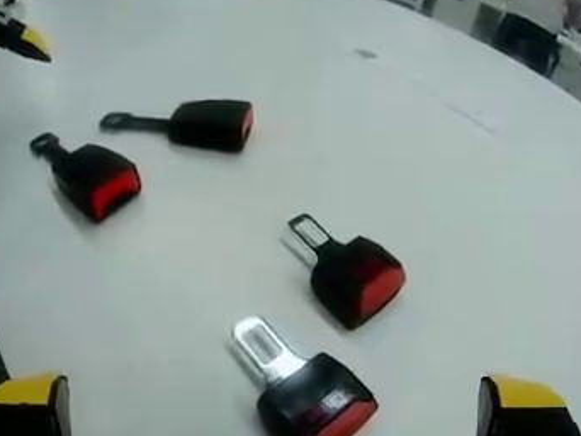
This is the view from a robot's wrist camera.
- Looking at this photo, what's the depth of the surface at 462,83?
- 67.0 cm
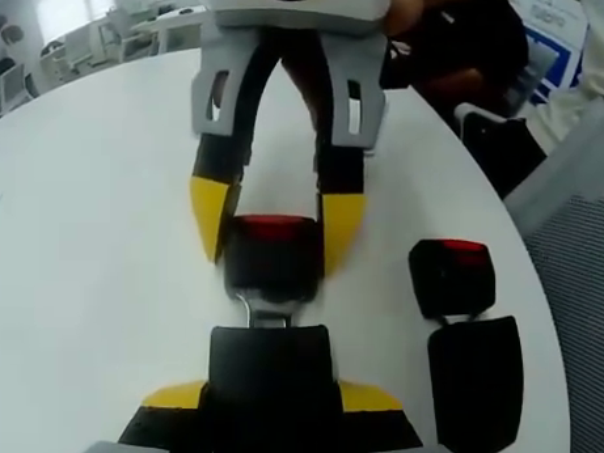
- Looking at this photo, what's the depth of the surface at 233,263?
- 13.6 cm
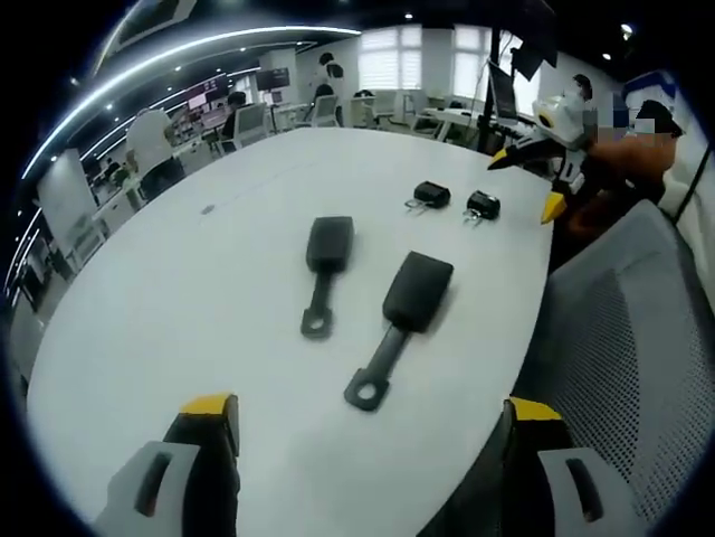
- Looking at this photo, what's the depth of the surface at 431,373?
- 18.2 cm
